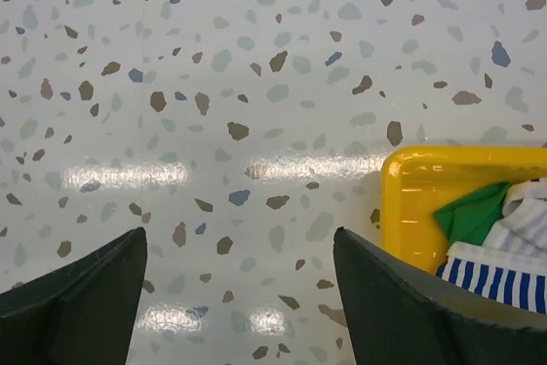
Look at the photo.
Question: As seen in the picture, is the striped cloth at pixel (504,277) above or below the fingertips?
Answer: The striped cloth at pixel (504,277) appears below the fingertips in the picture.

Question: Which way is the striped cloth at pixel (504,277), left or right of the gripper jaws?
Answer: Right.

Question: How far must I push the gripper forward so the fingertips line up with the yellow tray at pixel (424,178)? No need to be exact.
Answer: Approximately 0.11 meters.

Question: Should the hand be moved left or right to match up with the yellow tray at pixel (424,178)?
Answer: I'm going with right.

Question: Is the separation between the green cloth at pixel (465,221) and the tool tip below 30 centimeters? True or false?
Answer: true

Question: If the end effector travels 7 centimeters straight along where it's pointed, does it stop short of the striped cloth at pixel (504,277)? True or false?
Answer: false

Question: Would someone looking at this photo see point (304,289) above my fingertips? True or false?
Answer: False.

